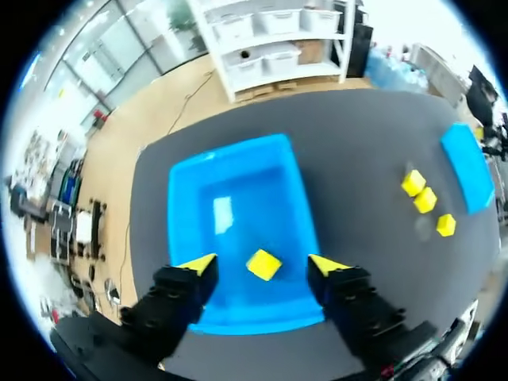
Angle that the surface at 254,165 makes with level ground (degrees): 86
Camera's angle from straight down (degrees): 23
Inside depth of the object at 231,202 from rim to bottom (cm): 6.9
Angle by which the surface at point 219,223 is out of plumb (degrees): 90
